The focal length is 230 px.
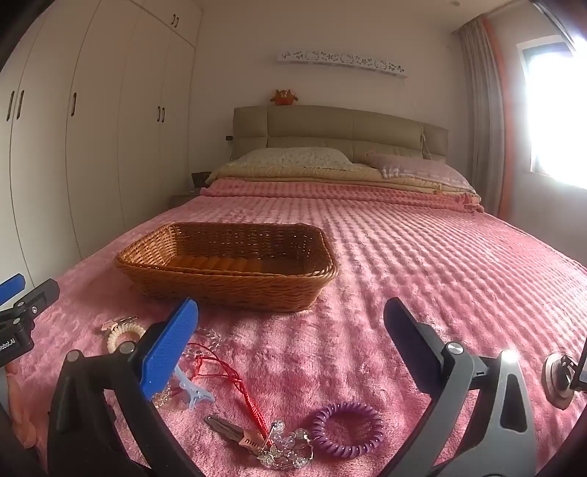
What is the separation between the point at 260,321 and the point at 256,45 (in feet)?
7.350

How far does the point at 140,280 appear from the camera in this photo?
0.233 metres

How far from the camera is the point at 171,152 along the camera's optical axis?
1591 mm

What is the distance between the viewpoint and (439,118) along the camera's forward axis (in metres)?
1.577

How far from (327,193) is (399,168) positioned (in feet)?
1.673

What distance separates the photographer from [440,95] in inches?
58.86

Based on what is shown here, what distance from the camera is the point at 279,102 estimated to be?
1.623 meters

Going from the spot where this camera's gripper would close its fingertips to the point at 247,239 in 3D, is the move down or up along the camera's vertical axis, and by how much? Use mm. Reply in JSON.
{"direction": "up", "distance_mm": 36}

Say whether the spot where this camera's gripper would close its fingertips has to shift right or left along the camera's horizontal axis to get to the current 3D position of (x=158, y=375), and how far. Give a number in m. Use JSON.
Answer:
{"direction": "left", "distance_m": 0.048}

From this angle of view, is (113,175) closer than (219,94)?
Yes

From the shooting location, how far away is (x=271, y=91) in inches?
64.59

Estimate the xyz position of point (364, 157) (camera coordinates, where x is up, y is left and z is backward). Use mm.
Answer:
(604, -532, -1548)

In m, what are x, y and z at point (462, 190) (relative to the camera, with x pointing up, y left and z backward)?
(0.307, -1.091, -1.133)

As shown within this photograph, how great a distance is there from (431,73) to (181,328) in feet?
8.281

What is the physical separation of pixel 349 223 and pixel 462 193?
3.557 ft

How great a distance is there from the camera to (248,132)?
1640 mm

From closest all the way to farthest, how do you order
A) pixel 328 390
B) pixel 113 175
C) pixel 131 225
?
pixel 328 390
pixel 113 175
pixel 131 225

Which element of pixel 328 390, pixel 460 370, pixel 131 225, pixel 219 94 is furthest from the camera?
pixel 219 94

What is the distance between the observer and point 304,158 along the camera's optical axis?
1.221m

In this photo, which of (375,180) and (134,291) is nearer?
(134,291)

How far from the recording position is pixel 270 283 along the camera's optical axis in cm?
22.0

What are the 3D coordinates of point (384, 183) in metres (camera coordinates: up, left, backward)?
(0.301, -0.500, -1.144)

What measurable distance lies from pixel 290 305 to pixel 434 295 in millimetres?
218

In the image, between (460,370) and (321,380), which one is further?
(321,380)

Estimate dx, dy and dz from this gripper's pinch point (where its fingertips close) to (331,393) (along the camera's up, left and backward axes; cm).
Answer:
(-9.3, -3.1, -2.7)

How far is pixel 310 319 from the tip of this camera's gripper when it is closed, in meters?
0.134

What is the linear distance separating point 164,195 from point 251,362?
5.788ft
